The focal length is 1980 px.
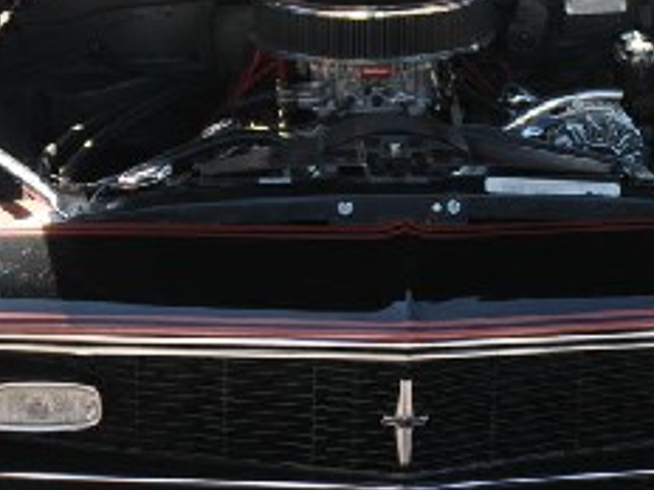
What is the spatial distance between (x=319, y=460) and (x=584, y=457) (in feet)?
1.16

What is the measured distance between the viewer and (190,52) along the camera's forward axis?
150 inches

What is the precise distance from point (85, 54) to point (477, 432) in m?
1.43

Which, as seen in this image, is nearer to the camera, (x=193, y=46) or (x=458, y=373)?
(x=458, y=373)

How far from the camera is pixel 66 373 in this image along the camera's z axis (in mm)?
2634

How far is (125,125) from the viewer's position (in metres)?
3.63

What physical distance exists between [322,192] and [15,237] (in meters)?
0.43

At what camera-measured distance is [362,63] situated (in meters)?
3.18

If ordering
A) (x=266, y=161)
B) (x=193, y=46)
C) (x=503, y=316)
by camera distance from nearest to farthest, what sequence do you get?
(x=503, y=316) < (x=266, y=161) < (x=193, y=46)

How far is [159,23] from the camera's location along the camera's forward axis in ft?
12.4

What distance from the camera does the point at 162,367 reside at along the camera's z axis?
2610mm

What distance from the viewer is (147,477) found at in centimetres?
262

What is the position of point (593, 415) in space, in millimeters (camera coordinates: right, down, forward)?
(355, 227, 2638)

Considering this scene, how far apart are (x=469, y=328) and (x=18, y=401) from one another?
2.02ft

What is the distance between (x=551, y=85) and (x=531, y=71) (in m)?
0.05

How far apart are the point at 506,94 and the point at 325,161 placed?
76 centimetres

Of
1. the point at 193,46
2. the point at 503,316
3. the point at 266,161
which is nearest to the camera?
the point at 503,316

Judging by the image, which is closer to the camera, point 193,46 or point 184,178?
point 184,178

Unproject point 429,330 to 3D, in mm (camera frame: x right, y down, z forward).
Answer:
(130, 108, 2491)

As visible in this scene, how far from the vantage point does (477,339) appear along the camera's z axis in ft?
8.21

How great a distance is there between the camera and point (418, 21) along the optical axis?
317cm

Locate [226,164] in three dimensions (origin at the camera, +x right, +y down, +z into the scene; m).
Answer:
(-0.15, -0.12, 3.01)
